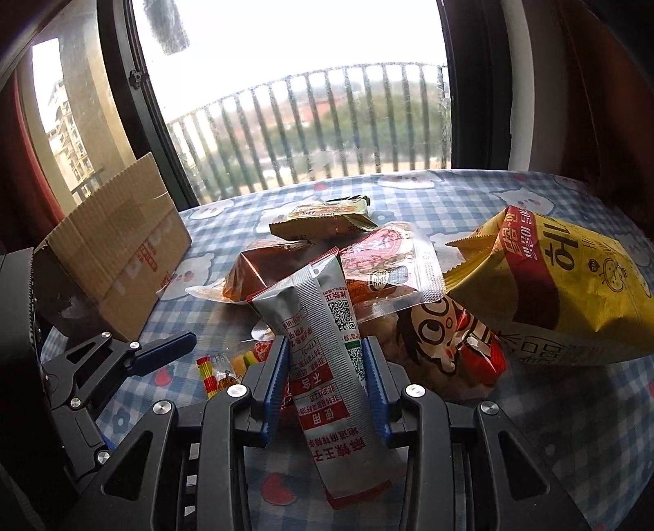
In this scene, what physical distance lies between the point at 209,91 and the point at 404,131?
1.575ft

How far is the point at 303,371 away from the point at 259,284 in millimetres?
94

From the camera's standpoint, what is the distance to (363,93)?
441 millimetres

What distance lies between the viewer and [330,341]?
4.23 inches

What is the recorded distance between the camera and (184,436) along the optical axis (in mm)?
61

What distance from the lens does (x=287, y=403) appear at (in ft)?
0.413

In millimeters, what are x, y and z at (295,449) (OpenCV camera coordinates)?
(-18, 103, 127)

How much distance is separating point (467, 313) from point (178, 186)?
720 millimetres

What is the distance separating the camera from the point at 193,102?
0.444m

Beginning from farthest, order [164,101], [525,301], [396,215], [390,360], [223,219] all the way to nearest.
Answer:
[164,101] > [223,219] > [396,215] > [390,360] > [525,301]

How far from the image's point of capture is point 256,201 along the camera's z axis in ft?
1.249

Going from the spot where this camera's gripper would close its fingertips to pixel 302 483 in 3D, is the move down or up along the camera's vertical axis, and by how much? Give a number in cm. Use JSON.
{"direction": "down", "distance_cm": 8.2}

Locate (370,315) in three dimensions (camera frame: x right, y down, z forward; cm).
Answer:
(2.2, 1.8, 12.2)

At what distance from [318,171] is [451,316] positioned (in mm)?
568

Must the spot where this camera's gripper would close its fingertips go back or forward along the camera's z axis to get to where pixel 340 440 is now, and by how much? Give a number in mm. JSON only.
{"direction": "back", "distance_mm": 37}

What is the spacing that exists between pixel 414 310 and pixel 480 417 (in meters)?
0.070

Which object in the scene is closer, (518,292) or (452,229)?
(518,292)

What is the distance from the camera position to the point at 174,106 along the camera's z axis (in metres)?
0.443

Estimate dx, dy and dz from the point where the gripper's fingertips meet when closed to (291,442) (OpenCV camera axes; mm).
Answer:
(-22, 63, 1)

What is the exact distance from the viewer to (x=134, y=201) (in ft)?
0.695

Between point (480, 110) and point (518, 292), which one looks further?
point (480, 110)

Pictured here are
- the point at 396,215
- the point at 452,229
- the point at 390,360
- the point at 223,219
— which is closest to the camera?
the point at 390,360

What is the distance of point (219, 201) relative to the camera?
0.422 m

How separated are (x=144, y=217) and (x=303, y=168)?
450mm

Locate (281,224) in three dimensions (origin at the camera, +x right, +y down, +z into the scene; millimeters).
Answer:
(-40, -51, 223)

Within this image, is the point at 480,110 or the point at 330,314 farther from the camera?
the point at 480,110

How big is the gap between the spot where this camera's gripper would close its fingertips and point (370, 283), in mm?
42
